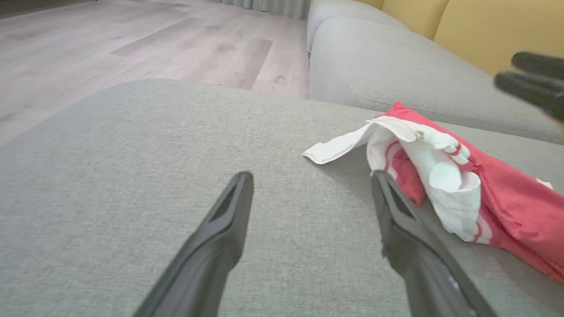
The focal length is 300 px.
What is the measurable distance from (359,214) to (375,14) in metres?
1.900

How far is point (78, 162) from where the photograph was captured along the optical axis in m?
0.252

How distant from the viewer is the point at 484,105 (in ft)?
2.016

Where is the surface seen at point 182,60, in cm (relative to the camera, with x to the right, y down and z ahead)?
(-50.7, -50.6, 158.3)

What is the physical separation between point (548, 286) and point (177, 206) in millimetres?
267

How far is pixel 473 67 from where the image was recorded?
92.8 cm

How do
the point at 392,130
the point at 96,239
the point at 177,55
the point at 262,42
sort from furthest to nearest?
1. the point at 262,42
2. the point at 177,55
3. the point at 392,130
4. the point at 96,239

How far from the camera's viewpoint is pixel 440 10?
1.453 meters

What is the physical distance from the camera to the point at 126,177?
24.0 centimetres

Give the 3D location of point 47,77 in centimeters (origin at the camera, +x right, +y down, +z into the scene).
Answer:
(-90.4, -31.5, 120.8)

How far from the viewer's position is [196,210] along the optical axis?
215mm

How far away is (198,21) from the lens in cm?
238.5

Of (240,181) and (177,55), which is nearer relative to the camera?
(240,181)

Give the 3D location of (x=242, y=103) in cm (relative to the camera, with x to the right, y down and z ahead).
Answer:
(-4.9, -6.9, 38.3)

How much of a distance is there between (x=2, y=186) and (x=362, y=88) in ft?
1.876

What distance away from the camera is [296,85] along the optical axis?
5.026 ft

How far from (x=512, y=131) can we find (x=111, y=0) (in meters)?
3.044

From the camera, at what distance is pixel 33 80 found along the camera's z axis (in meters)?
1.165

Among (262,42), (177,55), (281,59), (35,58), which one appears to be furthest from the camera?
(262,42)

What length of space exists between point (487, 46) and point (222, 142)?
1.172m

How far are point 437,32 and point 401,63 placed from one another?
0.940m

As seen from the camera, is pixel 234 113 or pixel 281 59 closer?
pixel 234 113

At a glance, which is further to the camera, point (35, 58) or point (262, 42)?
point (262, 42)
